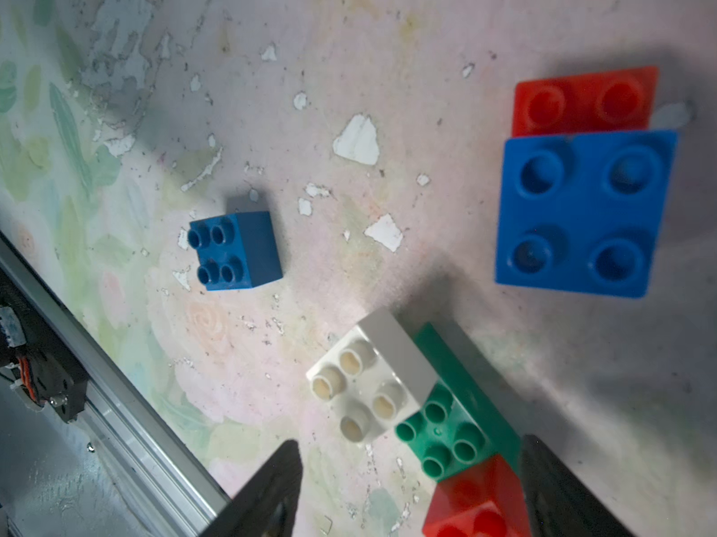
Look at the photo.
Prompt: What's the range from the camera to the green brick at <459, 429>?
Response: 11.2 cm

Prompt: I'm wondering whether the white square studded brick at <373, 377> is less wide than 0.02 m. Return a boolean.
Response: false

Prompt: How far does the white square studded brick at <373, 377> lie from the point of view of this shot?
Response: 10.3 cm

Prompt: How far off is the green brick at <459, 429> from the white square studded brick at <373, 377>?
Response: 3.9 cm

